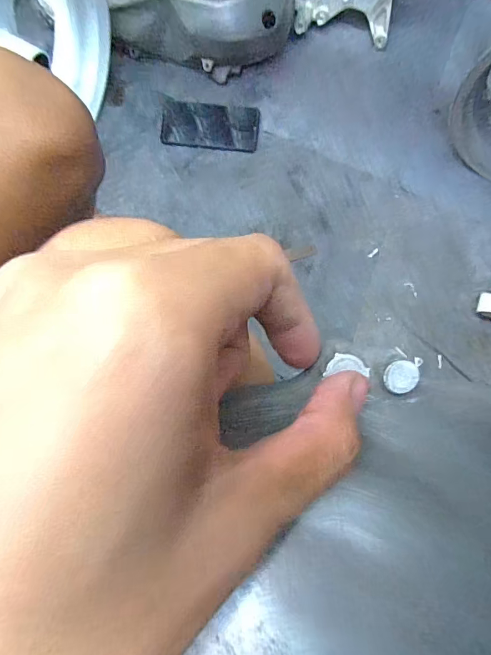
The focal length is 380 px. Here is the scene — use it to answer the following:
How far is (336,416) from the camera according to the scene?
0.102 m

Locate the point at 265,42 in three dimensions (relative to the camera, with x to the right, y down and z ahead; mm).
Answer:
(33, -461, 611)

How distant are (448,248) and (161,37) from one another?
58.4 centimetres

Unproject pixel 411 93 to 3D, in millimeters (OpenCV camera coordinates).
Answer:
(290, -408, 659)

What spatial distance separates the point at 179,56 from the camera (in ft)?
2.046

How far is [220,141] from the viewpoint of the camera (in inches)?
25.73

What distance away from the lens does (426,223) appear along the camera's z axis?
64.5 cm

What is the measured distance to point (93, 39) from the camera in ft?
1.924

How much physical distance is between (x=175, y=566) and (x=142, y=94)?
752 mm

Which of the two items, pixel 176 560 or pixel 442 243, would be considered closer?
pixel 176 560

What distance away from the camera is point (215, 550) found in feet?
0.240

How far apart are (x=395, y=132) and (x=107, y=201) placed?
20.22 inches

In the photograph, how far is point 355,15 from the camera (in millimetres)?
656

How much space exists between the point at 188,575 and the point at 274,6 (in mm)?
731

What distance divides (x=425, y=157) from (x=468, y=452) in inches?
26.41

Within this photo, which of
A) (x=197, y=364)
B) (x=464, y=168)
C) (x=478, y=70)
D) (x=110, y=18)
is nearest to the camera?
(x=197, y=364)

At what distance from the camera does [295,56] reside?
662mm

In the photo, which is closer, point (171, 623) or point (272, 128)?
point (171, 623)

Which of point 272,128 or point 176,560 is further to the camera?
point 272,128

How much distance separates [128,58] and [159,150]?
147mm

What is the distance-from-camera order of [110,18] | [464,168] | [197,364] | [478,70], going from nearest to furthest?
[197,364], [478,70], [110,18], [464,168]

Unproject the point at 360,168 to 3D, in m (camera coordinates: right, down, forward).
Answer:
(0.198, -0.275, 0.652)

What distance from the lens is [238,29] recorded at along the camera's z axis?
0.593 m
